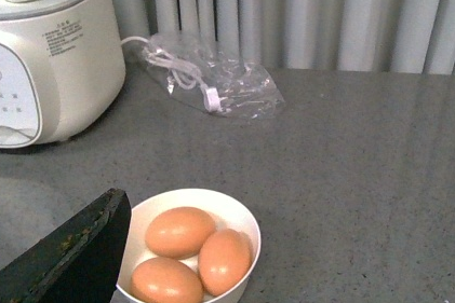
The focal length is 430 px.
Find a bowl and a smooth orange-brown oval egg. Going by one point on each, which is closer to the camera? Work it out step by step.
Bowl: at (230, 214), depth ≈ 37.7 cm
Smooth orange-brown oval egg: at (163, 281), depth ≈ 30.9 cm
Compare the depths: 30.9 < 37.7
Closer: smooth orange-brown oval egg
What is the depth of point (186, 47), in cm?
68.7
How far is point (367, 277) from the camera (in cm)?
36.4
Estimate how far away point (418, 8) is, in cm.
67.9
